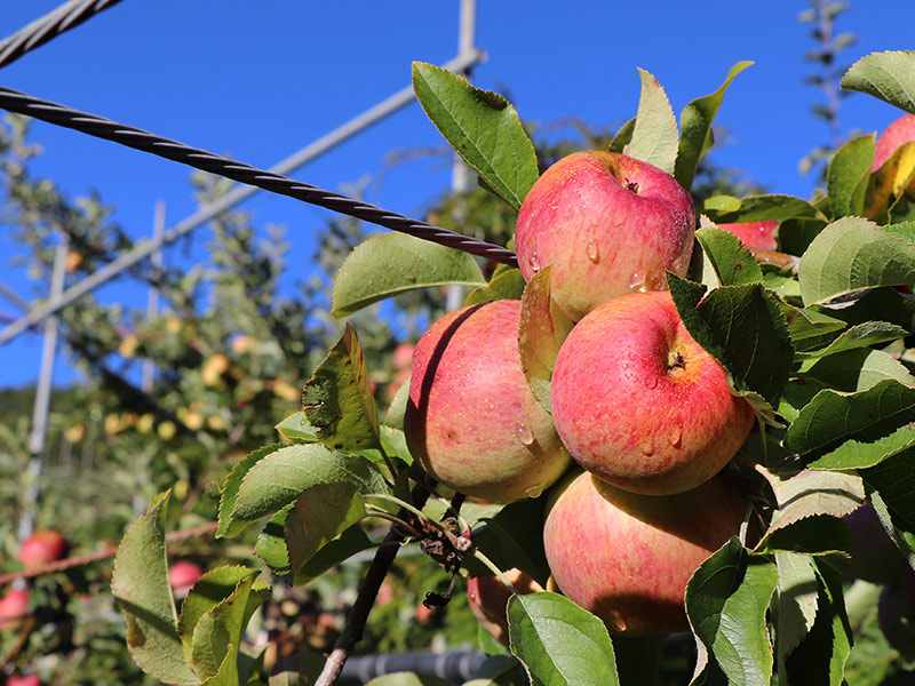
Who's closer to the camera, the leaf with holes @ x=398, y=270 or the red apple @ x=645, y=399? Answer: red apple
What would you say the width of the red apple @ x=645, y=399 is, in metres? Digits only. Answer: 0.074
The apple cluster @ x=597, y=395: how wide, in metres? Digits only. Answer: 0.132
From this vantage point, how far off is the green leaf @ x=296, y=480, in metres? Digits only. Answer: 0.492
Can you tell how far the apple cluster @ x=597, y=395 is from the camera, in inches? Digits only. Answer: 17.9
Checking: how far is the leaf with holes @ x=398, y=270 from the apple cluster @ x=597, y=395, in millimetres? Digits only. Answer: 138
